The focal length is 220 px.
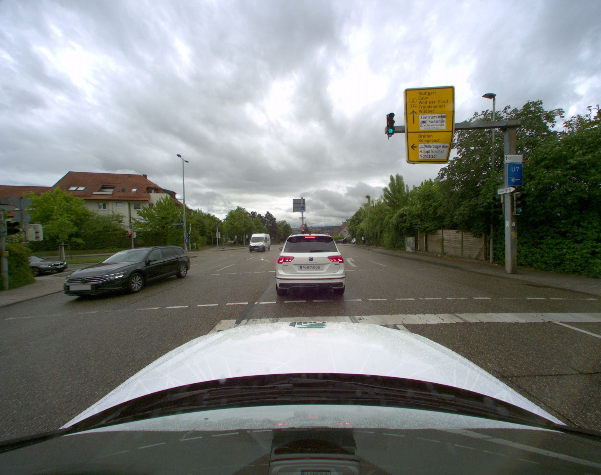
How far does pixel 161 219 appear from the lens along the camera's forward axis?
35.8 metres

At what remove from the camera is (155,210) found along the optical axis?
3504 centimetres

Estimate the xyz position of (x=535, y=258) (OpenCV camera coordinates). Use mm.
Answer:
(9910, 960, 9673)

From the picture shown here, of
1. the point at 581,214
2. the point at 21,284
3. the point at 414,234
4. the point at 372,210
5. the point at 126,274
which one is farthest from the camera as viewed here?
the point at 372,210

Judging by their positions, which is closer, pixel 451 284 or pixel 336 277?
pixel 336 277

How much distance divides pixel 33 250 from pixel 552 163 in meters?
22.3

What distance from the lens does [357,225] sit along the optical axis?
4739cm

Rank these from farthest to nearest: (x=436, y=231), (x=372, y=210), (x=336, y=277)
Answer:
(x=372, y=210) > (x=436, y=231) > (x=336, y=277)

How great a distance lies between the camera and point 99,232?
1308 inches

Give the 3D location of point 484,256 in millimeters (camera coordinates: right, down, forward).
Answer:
(10260, 1167, 12873)

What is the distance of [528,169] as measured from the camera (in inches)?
363

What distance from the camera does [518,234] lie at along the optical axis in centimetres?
1066

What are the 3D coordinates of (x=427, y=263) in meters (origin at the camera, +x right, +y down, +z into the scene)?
(7.30, 1.62, 13.37)

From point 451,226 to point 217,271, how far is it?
16.7m

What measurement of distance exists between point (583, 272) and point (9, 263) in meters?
21.4

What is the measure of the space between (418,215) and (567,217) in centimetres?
1101

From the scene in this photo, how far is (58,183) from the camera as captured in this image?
1516 inches

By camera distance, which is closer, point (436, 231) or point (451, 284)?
point (451, 284)

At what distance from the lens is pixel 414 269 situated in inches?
424

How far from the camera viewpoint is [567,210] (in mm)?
8276

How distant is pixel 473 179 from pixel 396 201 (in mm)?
10346

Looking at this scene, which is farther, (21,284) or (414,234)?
(414,234)

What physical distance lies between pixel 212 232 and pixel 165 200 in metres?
25.0
